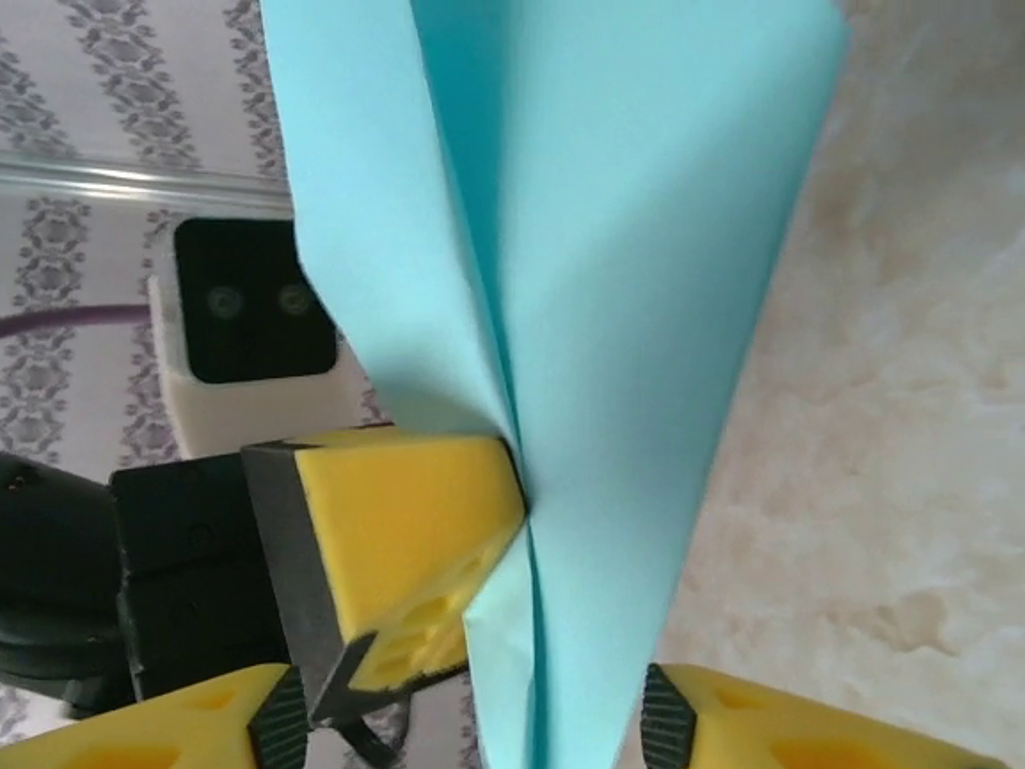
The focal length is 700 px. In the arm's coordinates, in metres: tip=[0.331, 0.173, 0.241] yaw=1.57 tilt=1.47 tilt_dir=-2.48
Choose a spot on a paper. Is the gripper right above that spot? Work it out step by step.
Paper: at (548, 187)
Going straight down, the gripper lands at: (632, 699)
Offset right in the image ≈ 0.030 m (measured parallel to the ground, though from here the point appears left of the landing spot)
Offset up in the image ≈ 0.064 m
Image right, in the arm's axes = (cos(yaw), sin(yaw)) = (cos(1.57), sin(1.57)) = (0.001, 1.000)
Image up, in the arm's axes = (-sin(yaw), cos(yaw)) = (-1.000, 0.001)
Move = offset right × image right + offset up × image up = 0.030 × (0.001, 1.000) + 0.064 × (-1.000, 0.001) = (-0.064, 0.030) m
New position = tip + move = (0.331, 0.173) + (-0.064, 0.030) = (0.267, 0.203) m
Distance to move = √((-0.064)² + 0.030²) = 0.071 m
Lined up (within 0.02 m)? 0.071 ≥ 0.02, so no
